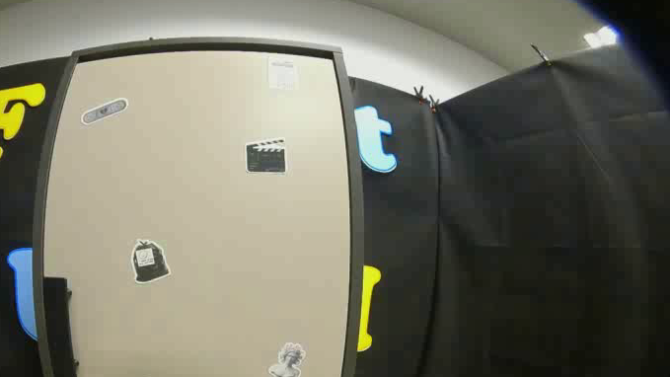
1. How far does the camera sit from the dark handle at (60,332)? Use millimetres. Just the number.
228
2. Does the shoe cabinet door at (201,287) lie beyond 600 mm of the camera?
No.
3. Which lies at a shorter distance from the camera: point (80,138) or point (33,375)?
point (80,138)
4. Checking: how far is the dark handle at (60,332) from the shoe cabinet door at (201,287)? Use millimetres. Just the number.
187
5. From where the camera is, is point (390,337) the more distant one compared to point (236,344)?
Yes.
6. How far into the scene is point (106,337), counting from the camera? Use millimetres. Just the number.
251
